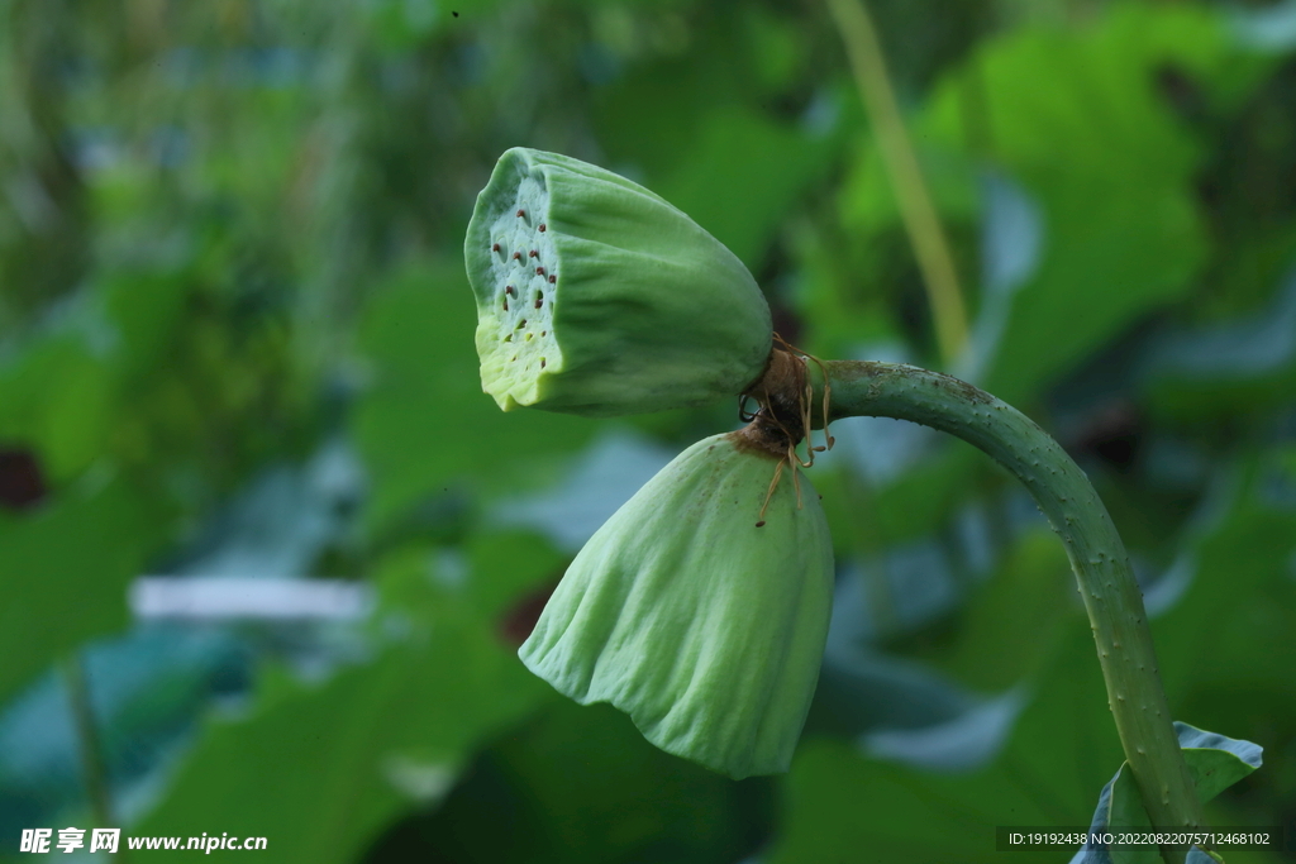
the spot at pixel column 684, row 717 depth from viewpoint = 46.2 centimetres
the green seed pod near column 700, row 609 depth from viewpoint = 47.2 centimetres
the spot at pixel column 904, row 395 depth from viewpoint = 46.2 centimetres
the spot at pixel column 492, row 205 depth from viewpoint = 46.1 centimetres
